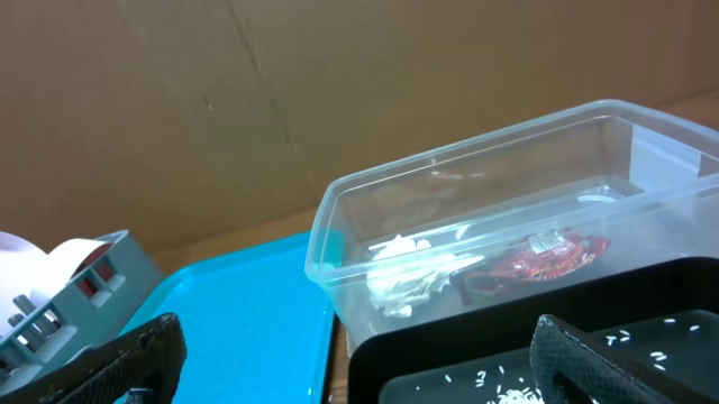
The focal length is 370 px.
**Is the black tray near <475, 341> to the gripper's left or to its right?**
For the black tray near <475, 341>, it's right.

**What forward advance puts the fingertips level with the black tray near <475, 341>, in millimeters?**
Around 135 millimeters forward.

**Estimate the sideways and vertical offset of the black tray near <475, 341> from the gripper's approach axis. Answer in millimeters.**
Move the gripper 90 millimeters right and 141 millimeters down.

